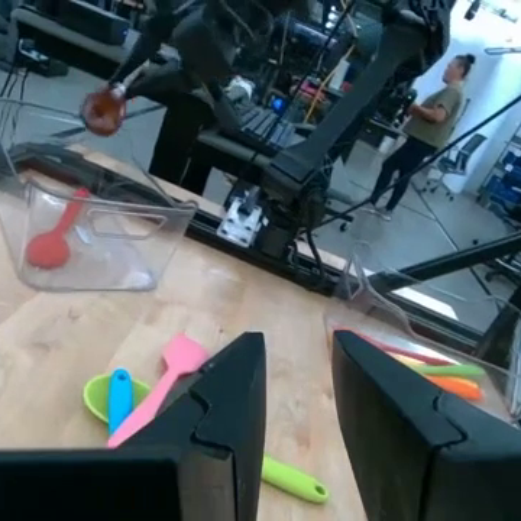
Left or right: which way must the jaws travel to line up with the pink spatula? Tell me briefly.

Left, as far as I can tell.

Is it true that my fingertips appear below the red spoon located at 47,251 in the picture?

Yes.

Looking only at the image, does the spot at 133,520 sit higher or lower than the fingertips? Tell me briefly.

In the image, the spot at 133,520 appears lower than the fingertips.

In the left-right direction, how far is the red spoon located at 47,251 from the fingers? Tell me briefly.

19.8 centimetres to the left.

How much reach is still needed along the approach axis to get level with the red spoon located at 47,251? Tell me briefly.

30.9 centimetres forward.

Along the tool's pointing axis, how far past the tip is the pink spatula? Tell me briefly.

About 28.7 centimetres, forward only.

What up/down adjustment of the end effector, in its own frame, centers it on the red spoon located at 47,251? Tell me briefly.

Shift 7.8 centimetres down.

